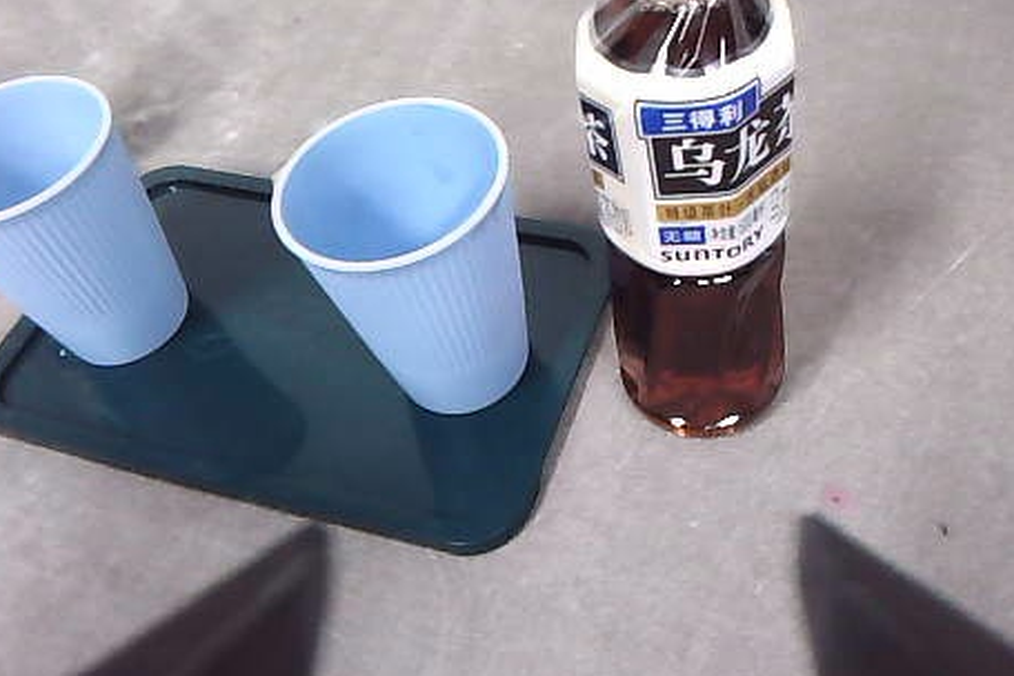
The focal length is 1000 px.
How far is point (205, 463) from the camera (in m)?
0.41
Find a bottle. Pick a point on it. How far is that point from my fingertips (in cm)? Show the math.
Where the fingertips would meet: at (566, 551), depth ≈ 12.3 cm
Bottle: at (686, 52), depth ≈ 25.4 cm
Ahead = object depth - fingertip depth = 25.4 - 12.3 = 13.1 cm
Right of the fingertips ≈ 3.1 cm
Down from the fingertips ≈ -9.5 cm
Total distance = √(ahead² + right² + down²) = √(13.1² + 3.1² + (-9.5)²) = 16.5 cm
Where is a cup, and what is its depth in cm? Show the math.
Position in the image: (394, 212)
Edge pixels: (338, 121), (529, 356)
Size in pixels = √((529 - 338)² + (356 - 121)²) = 303 px
True size ≈ 11.8 cm
Distance from the camera = focal length × true size / size in pixels = 1000 × 11.8 / 303 = 38.9 cm
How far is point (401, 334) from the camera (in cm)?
35.1
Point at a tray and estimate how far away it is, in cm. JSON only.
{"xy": [265, 408], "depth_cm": 42.2}
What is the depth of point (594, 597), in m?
0.35
